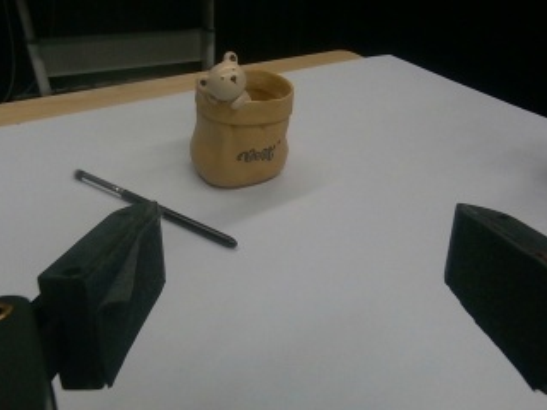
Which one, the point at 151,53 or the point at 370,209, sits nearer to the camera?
the point at 370,209

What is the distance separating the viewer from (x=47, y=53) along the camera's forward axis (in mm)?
1410

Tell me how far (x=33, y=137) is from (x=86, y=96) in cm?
13.9

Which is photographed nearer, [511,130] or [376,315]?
[376,315]

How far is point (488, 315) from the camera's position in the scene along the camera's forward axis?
0.08m

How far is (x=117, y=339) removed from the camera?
2.82 inches

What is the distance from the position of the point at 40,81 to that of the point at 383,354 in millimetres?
1625

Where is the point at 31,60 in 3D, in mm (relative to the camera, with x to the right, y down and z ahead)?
(-905, -541, 1357)

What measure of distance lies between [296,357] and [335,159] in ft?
0.71

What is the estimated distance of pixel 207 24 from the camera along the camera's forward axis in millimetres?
1700

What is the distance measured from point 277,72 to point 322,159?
0.28 meters

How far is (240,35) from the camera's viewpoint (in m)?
2.27

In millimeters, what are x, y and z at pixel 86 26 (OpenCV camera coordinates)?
(-757, -723, 1472)

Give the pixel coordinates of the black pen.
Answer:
[163,210]

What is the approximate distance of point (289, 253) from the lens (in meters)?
0.26

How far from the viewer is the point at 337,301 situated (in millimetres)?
235

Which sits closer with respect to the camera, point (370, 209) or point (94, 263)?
point (94, 263)

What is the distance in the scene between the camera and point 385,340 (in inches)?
8.56
